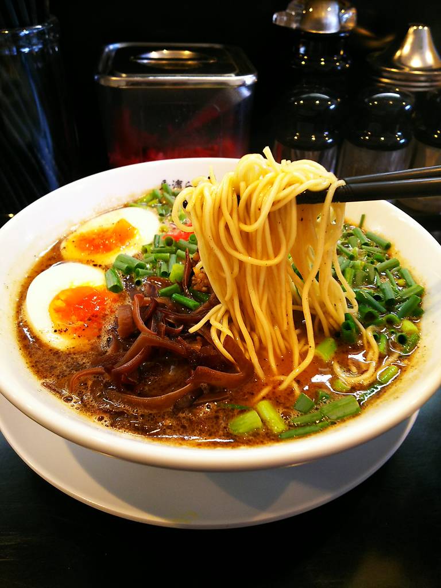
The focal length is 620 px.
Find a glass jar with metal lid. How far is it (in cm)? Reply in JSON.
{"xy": [174, 100], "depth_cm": 40.7}
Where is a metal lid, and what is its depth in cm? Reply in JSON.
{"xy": [174, 65], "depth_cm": 41.4}
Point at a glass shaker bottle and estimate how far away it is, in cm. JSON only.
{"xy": [378, 133], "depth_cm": 41.4}
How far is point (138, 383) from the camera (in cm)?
29.0
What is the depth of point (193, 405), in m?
0.28
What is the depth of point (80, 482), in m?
0.27
